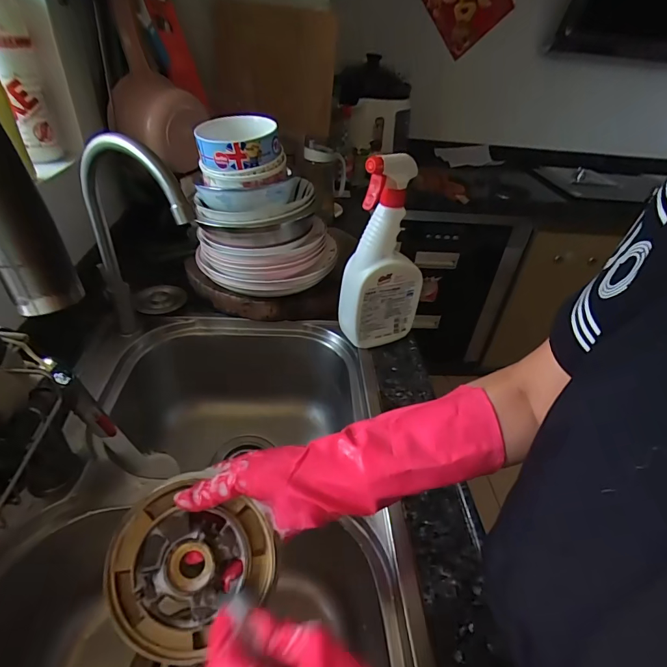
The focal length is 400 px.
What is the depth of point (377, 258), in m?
0.54
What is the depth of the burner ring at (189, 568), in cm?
32.4
